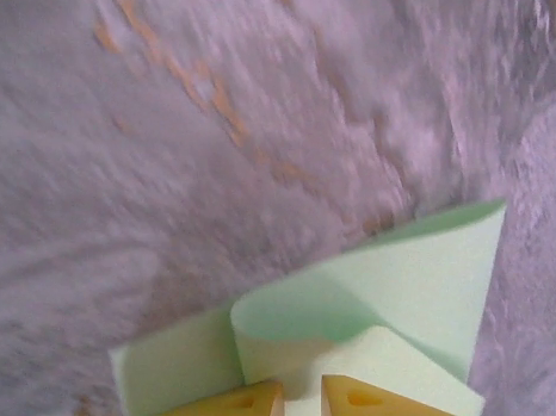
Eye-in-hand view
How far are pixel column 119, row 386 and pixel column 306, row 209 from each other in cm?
I get 4.1 cm.
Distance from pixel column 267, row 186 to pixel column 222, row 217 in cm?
That's roughly 0.9 cm.
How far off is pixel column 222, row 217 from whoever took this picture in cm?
7.2 cm.
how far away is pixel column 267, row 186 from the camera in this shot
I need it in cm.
Pixel column 267, row 186 sits about 7.6 cm away.
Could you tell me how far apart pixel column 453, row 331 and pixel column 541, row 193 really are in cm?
Roughly 5.6 cm in a straight line.
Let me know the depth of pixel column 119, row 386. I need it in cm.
6.9 cm, roughly.
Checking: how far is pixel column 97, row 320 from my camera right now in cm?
It's about 6.4 cm away.
